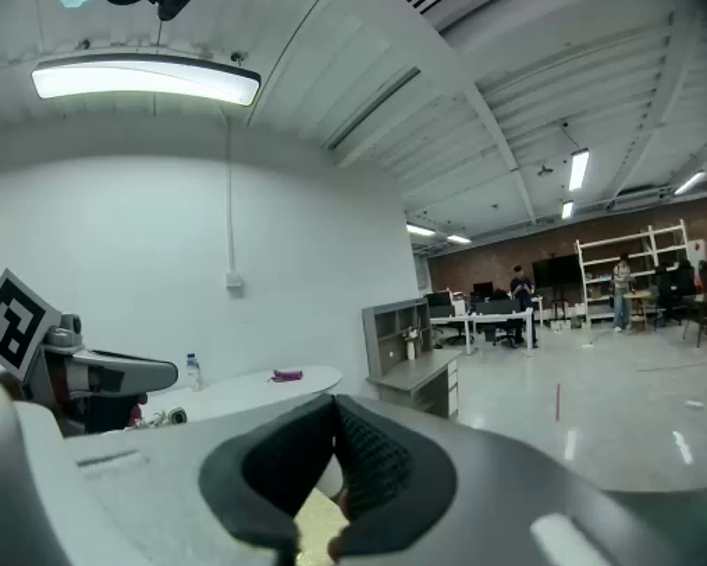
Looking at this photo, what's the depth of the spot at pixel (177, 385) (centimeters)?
83.9 cm.
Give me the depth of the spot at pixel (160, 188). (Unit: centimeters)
89.7 cm.
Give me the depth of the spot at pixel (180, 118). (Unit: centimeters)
96.7 cm.
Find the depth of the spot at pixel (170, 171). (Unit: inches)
36.9 in.
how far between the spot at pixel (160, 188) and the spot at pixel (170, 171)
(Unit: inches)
5.2 in.
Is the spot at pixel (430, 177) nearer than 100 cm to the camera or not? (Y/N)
N.
